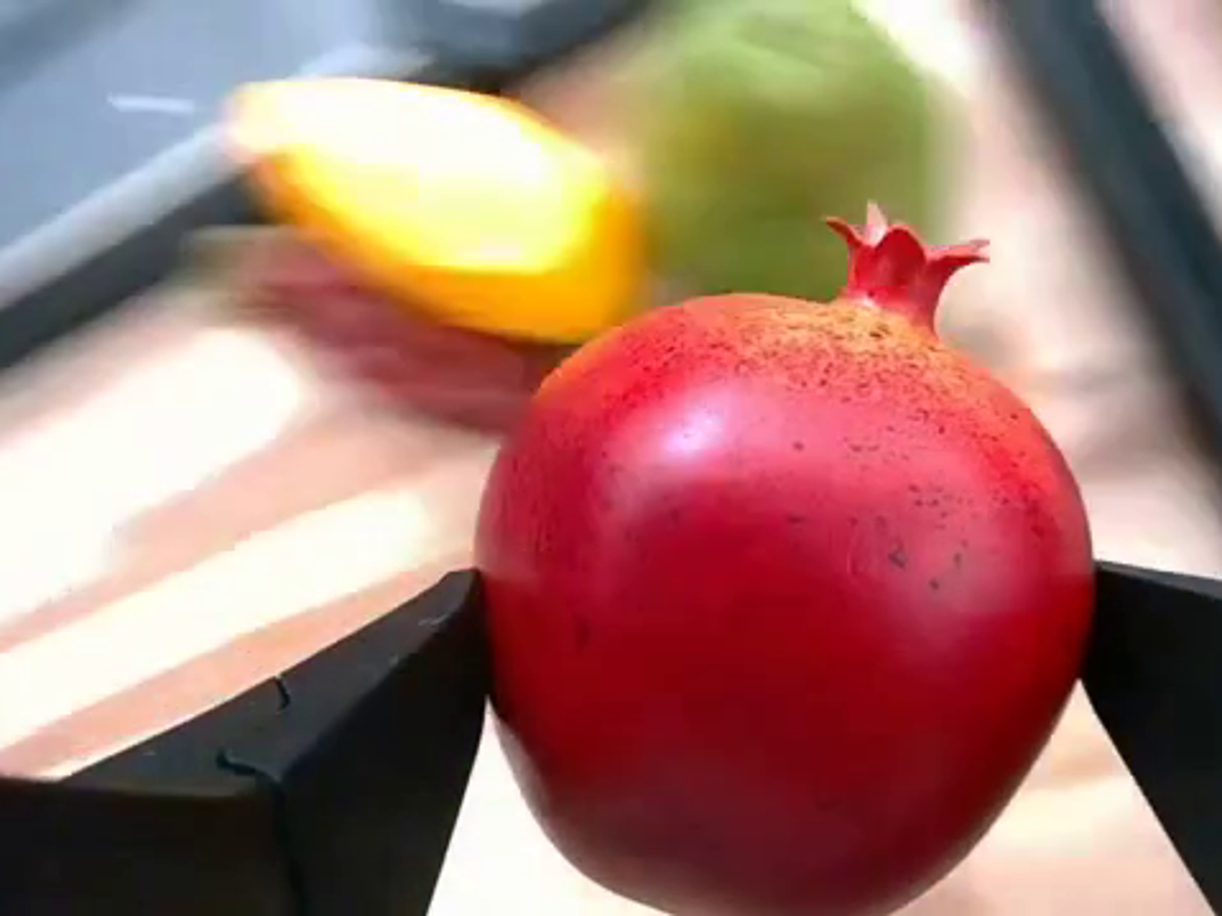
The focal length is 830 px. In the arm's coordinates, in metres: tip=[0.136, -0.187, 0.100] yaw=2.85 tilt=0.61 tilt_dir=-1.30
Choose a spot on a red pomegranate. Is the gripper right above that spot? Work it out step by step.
Red pomegranate: at (789, 600)
Where the gripper would land: (779, 599)
Gap right in the image ≈ 0.009 m
Gap up in the image ≈ 0.000 m
Image right, in the arm's axes = (cos(yaw), sin(yaw)) = (cos(2.85), sin(2.85)) = (-0.958, 0.287)
Image up, in the arm's axes = (-sin(yaw), cos(yaw)) = (-0.287, -0.958)
Move = gap right × image right + gap up × image up = 0.009 × (-0.958, 0.287) + 0.000 × (-0.287, -0.958) = (-0.009, 0.003) m
Target = tip + move = (0.136, -0.187) + (-0.009, 0.003) = (0.127, -0.184) m
Distance to move = √((-0.009)² + 0.003²) = 0.009 m
Lined up (within 0.02 m)? 0.009 < 0.02, so yes
